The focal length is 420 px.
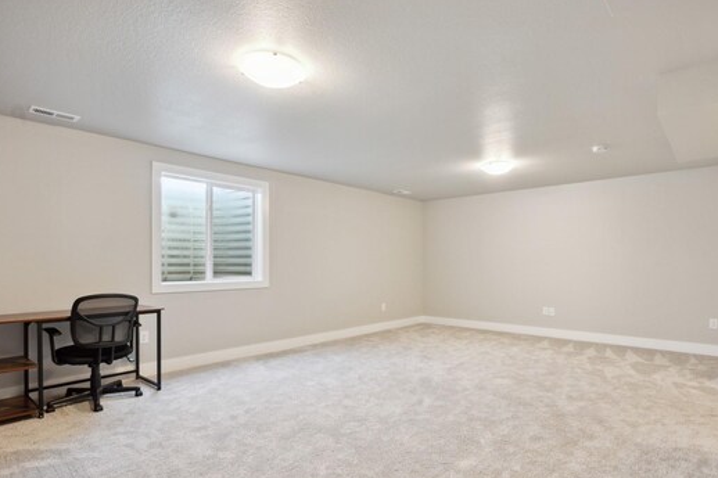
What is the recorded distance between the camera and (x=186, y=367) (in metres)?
4.54

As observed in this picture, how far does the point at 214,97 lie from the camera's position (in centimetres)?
318

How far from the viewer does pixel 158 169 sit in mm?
4505

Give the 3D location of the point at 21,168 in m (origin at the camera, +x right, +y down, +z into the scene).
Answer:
(-2.77, -0.57, 3.72)

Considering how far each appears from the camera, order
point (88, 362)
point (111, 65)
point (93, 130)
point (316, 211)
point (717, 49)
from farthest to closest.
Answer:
point (316, 211), point (93, 130), point (88, 362), point (111, 65), point (717, 49)

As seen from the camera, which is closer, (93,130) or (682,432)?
(682,432)

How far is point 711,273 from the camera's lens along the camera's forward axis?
4765mm

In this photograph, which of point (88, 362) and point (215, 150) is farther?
point (215, 150)

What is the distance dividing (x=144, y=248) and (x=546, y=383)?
4117 mm

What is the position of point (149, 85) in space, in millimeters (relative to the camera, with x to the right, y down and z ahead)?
(-1402, -1030, 2996)

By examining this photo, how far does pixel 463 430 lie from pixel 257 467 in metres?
1.34

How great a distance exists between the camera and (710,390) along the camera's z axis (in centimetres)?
343

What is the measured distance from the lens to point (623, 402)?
3.18m

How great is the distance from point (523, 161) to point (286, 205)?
301 cm

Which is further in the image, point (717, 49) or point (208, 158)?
point (208, 158)

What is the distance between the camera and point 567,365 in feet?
14.4

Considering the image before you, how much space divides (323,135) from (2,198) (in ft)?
8.64

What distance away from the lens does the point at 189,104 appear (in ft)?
10.9

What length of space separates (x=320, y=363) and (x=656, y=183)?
4.79 m

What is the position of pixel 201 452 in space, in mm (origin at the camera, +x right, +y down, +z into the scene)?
(-943, 1293, 2563)

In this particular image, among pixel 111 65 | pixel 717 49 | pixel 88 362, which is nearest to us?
pixel 717 49

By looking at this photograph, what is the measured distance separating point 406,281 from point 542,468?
5.30m

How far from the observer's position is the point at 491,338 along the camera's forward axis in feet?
19.7
